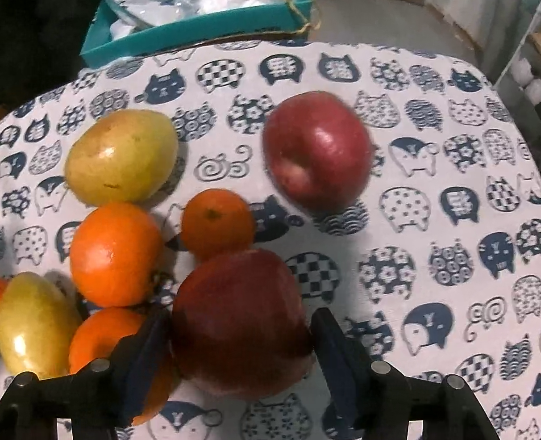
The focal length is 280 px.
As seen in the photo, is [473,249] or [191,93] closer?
[473,249]

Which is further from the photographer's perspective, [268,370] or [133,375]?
[268,370]

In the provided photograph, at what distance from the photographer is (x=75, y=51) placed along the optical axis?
0.435 m

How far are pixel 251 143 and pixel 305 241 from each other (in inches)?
3.35

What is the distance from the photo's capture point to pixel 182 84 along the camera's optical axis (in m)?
0.213

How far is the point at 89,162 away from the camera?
0.436 ft

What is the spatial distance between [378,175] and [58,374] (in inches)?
10.13

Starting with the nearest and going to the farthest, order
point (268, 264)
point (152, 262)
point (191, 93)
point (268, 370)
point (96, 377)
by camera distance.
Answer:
point (96, 377), point (268, 370), point (268, 264), point (152, 262), point (191, 93)

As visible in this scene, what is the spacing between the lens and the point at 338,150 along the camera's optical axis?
137 mm

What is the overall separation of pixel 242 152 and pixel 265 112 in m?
0.040

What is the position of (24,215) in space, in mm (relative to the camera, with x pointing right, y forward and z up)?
(-220, 175, 10)

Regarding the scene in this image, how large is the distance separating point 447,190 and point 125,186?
233 mm

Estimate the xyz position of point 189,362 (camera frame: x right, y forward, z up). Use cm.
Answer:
(-3.1, 9.6, -5.7)

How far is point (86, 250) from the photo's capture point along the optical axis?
119 millimetres

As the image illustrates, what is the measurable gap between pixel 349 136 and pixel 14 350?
0.228 m

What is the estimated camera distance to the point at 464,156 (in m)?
0.193

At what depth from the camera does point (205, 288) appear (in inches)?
4.06

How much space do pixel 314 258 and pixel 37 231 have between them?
0.226 meters

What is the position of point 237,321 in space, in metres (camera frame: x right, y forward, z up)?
(-0.011, 0.092, -0.036)

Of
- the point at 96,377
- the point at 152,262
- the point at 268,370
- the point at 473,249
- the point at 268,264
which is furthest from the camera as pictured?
the point at 473,249

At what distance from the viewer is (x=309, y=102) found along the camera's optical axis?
0.145 m

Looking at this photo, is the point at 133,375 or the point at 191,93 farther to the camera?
the point at 191,93

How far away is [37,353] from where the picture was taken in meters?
0.101
